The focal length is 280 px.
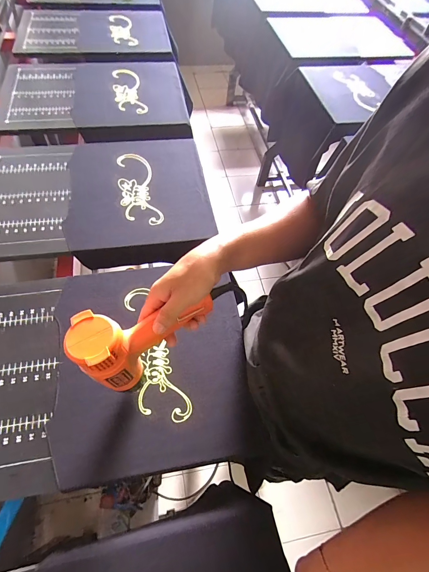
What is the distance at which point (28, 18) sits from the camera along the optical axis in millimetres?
1251

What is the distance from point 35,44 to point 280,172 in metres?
1.645

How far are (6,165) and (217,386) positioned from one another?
842mm

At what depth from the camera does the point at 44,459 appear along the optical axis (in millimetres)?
420

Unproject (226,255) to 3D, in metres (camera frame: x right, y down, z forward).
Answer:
(0.014, -0.037, 0.359)

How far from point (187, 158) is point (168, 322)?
692 mm

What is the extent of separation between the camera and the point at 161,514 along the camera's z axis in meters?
1.011

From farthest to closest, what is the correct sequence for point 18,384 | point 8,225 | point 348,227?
point 8,225 > point 18,384 > point 348,227

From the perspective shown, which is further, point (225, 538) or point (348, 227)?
point (225, 538)

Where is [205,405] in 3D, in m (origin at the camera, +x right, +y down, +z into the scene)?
(-0.017, 0.216, 0.487)

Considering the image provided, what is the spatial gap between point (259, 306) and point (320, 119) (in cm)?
174.1

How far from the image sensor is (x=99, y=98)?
99.2 cm

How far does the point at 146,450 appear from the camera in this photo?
17.34 inches

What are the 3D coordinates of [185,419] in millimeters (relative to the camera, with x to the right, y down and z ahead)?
(-52, 236, 473)

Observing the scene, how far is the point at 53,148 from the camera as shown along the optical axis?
83.3cm

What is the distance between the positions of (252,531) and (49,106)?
1254 millimetres

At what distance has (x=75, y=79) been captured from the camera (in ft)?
3.449

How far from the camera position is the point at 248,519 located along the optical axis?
412 millimetres

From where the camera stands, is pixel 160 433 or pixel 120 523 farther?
pixel 120 523

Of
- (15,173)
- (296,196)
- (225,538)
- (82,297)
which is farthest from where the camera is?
(296,196)

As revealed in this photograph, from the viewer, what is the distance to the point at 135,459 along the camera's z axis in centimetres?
43.0

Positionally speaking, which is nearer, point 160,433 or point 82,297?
point 160,433

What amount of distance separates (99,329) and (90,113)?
89.6cm
